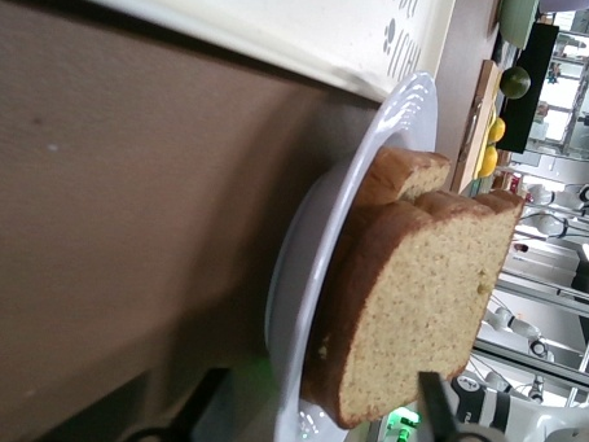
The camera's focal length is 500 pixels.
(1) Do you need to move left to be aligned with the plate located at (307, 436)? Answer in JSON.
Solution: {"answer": true}
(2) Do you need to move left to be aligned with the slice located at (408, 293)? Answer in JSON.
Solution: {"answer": false}
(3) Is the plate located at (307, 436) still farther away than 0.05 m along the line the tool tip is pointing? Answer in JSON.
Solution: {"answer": true}
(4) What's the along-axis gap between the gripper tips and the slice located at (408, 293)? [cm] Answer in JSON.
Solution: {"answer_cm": 5.8}
